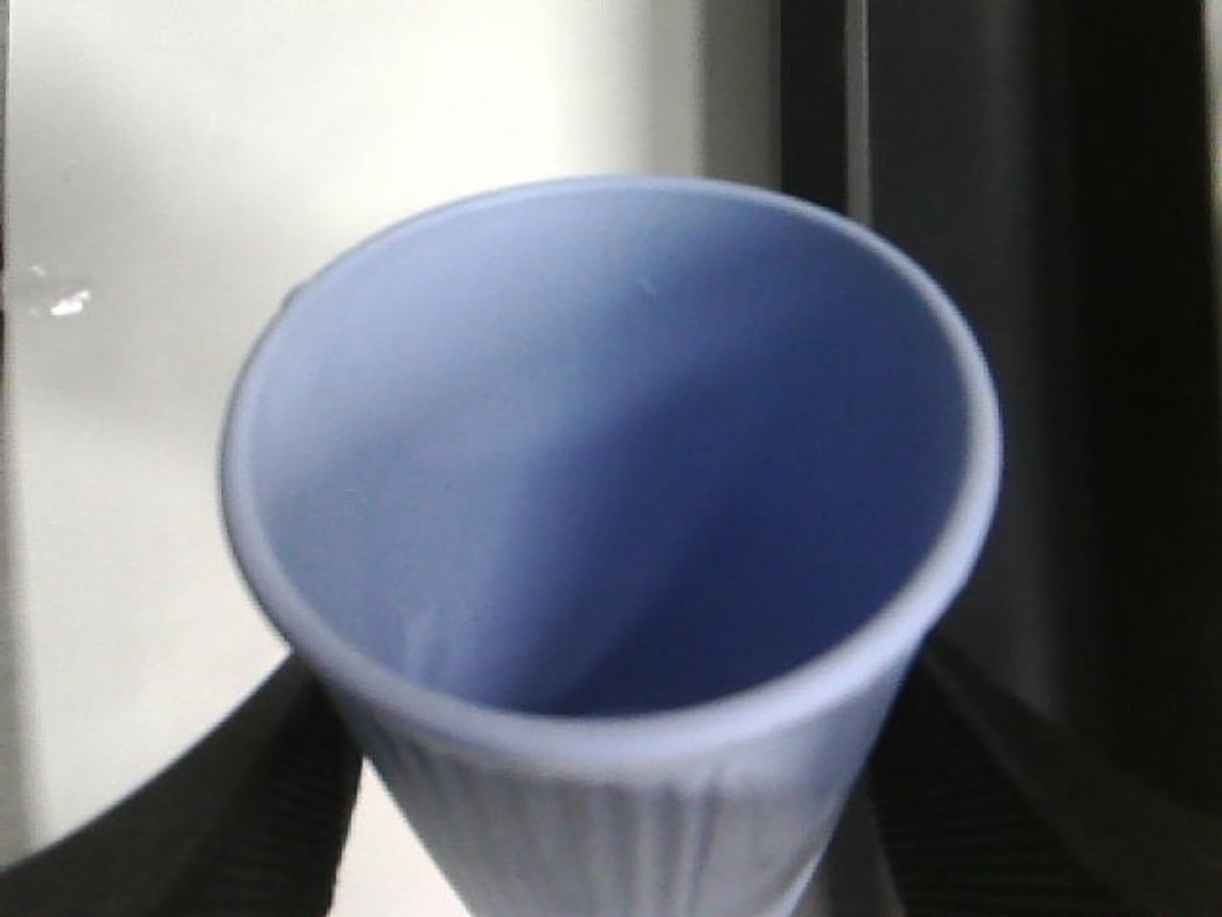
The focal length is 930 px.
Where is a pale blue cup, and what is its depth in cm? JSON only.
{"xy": [608, 469], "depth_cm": 16.4}
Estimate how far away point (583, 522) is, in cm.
17.0
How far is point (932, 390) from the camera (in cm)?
10.9
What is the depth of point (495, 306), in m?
0.142
